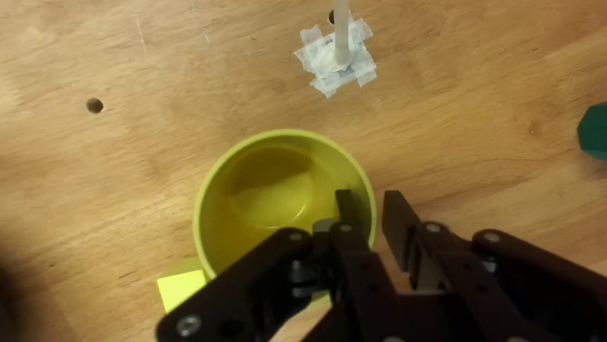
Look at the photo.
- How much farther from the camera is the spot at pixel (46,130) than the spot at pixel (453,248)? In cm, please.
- About 10.7 cm further away.
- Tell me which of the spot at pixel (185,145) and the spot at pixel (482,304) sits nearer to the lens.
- The spot at pixel (482,304) is closer to the camera.
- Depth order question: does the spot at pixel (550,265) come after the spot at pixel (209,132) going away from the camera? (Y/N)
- N
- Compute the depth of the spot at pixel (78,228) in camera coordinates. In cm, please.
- 22.7 cm.
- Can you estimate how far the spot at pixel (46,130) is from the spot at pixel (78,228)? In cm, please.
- About 6.5 cm apart.
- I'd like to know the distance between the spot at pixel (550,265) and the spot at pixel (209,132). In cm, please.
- Somewhere around 18.7 cm.
